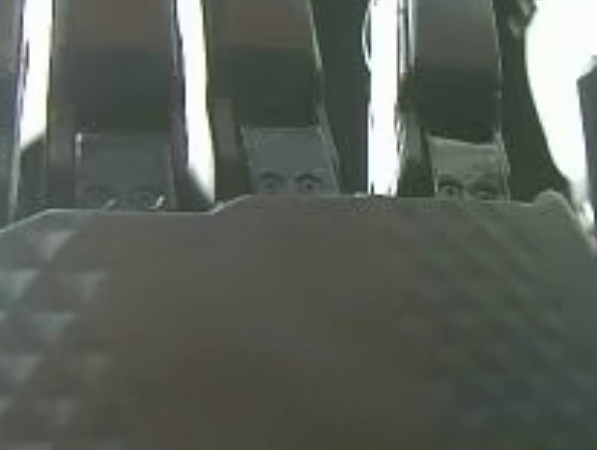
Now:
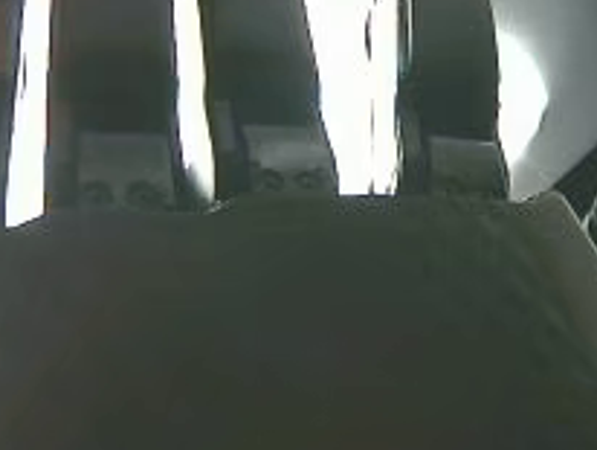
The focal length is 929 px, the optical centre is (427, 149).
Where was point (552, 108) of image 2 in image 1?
out of view
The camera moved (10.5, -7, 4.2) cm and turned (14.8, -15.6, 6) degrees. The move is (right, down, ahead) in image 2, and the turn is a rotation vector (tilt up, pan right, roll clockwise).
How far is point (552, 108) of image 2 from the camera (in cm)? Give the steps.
In image 1: out of view, so can't triangulate
Depth ≈ 71.9 cm
